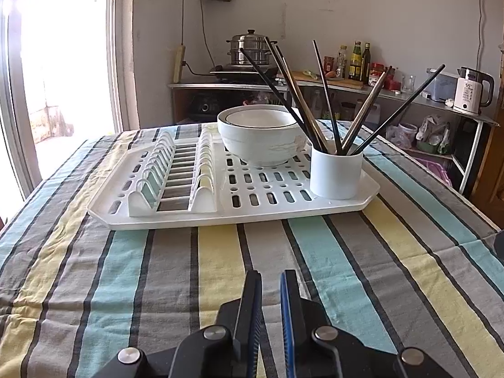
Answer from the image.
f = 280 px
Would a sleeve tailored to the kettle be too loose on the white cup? yes
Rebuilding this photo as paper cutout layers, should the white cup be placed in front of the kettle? yes
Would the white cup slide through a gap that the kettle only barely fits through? yes
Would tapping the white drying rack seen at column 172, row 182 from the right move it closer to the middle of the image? no
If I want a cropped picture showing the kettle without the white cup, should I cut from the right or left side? left
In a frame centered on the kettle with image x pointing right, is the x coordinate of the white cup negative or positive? negative
